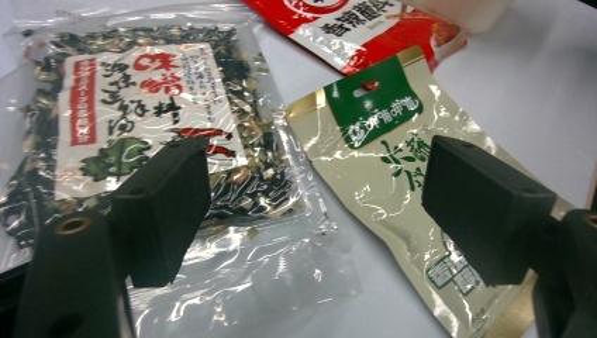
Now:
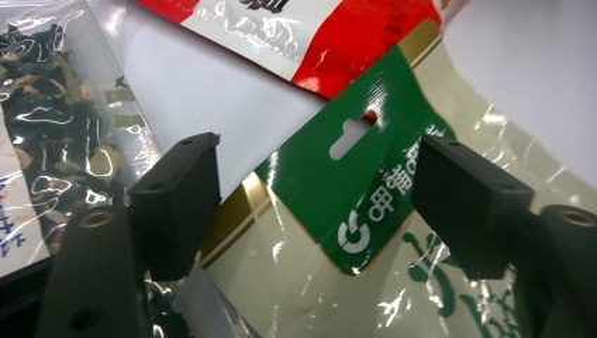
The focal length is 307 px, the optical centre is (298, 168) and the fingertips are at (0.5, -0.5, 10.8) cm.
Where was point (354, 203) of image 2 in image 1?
[359, 118]
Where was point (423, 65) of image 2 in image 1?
[410, 67]
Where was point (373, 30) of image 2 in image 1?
[391, 51]
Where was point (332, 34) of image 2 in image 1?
[368, 50]
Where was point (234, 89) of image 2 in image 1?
[309, 70]
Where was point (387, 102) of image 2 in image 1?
[386, 79]
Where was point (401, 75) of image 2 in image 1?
[396, 68]
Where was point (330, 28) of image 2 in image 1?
[366, 47]
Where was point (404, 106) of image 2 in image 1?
[395, 83]
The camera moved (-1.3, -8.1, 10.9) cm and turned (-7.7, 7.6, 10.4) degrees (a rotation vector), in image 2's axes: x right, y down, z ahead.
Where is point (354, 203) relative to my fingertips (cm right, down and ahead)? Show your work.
In image 1: (359, 118)
Lens distortion: small
With the camera's turn undone = (359, 118) rotated by (7.7, -7.6, -10.4) degrees = (305, 69)
Disparity in y = 69 - 203 = -134 px
Pixels from centre = 69 - 168 = -99 px
Depth = (focal length · move down - pixels from centre · move ahead) / disparity = (307 · (-8.1) - (-99) · 10.9) / (-134) = (-2486.7 - (-1079.1)) / (-134) = -1407.6 / (-134) = 10.5 cm
Right of the camera = (x - centre x) · depth / focal length = (354 - 298) · 10.5 / 307 = 1.9 cm
Down from the camera = (y - centre y) · depth / focal length = (203 - 168) · 10.5 / 307 = 1.2 cm
Offset = (right, down, depth) - fingertips = (1.9, 1.2, 10.5) - (0.5, -0.5, 10.8) = (1.4, 1.7, -0.3) cm
Between the fingers? maybe
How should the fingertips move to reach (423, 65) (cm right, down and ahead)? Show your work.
In image 1: (410, 67)
Lens distortion: small
With the camera's turn undone = (410, 67) rotated by (7.7, -7.6, -10.4) degrees = (347, 8)
Disparity in x = 347 - 423 = -76 px
Pixels from centre = 347 - 298 = 49 px
Depth = (focal length · move right - pixels from centre · move ahead) / disparity = (307 · (-1.3) - 49 · 10.9) / (-76) = (-399.1 - 534.1) / (-76) = -933.2 / (-76) = 12.3 cm
Right of the camera = (x - centre x) · depth / focal length = (423 - 298) · 12.3 / 307 = 5.0 cm
Down from the camera = (y - centre y) · depth / focal length = (65 - 168) · 12.3 / 307 = -4.1 cm
Offset = (right, down, depth) - fingertips = (5.0, -4.1, 12.3) - (0.5, -0.5, 10.8) = (4.5, -3.6, 1.5) cm
Between the fingers? no
